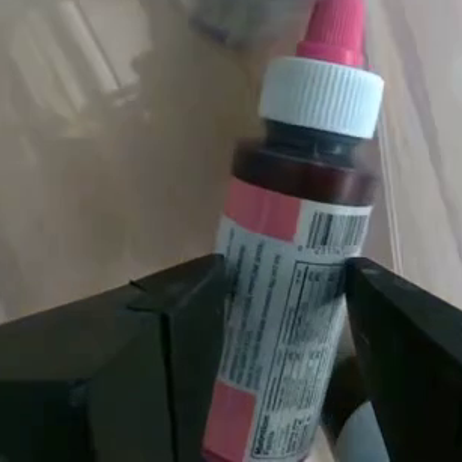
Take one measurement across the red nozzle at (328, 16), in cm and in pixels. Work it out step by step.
True size ≈ 1.1 cm
Opposite edges: (310, 16), (363, 16)
Apparent size = 363 - 310 = 53 px
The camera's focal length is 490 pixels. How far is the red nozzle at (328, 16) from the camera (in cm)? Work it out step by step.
Depth = focal length × true size / apparent size = 490 × 1.1 / 53 = 10.2 cm
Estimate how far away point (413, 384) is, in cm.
7.4
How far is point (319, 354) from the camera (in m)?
0.102
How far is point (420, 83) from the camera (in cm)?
13.6
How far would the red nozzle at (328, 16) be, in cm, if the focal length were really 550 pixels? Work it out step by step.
Depth = focal length × true size / apparent size = 550 × 1.1 / 53 = 11.4 cm
